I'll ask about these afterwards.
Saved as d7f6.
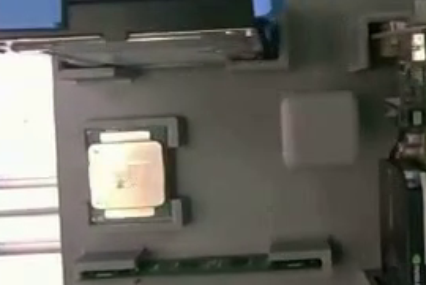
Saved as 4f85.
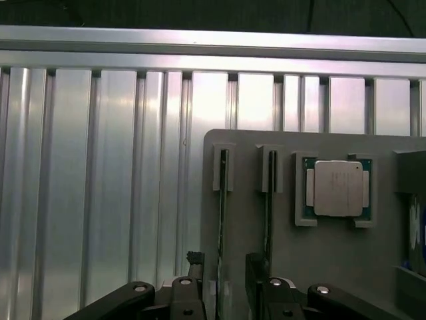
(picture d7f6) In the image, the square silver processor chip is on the left.
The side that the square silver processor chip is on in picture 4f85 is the right.
